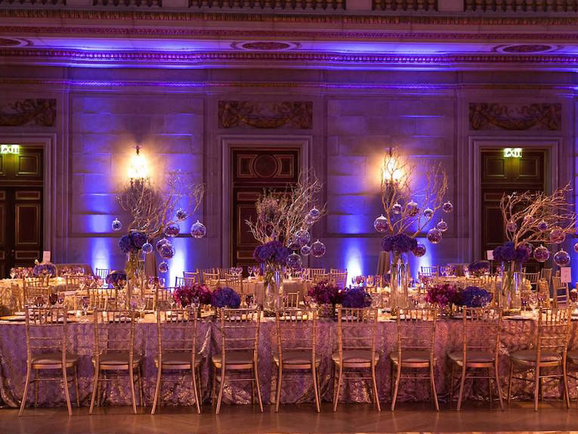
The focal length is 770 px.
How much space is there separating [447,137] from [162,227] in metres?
6.58

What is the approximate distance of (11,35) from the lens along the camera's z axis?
1141cm

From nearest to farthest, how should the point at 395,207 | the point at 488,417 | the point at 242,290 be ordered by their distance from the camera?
the point at 488,417 → the point at 395,207 → the point at 242,290

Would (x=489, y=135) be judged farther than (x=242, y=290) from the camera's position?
Yes

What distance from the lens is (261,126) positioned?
12.6 metres

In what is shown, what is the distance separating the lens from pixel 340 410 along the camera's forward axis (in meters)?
6.30

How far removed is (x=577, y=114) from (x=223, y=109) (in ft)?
19.4

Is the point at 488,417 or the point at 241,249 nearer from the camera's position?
the point at 488,417

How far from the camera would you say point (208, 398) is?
21.6ft

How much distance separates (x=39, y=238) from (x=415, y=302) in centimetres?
792

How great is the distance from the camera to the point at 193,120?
12599 millimetres

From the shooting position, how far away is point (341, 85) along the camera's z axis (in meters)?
12.6

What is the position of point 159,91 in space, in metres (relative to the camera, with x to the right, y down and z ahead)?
(-2.11, -2.03, 12.58)

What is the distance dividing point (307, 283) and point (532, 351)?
12.5 feet

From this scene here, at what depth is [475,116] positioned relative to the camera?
12.6m

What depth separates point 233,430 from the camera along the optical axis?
227 inches

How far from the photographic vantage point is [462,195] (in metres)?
12.6

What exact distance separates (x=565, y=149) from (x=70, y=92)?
8151 mm

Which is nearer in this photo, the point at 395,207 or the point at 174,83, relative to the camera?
the point at 395,207

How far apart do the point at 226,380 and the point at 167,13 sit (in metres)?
6.70

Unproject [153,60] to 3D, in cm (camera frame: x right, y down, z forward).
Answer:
(-219, -252, 1247)

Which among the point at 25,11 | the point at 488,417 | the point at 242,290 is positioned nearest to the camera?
the point at 488,417

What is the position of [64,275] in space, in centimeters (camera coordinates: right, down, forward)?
(-319, 83, 1115)
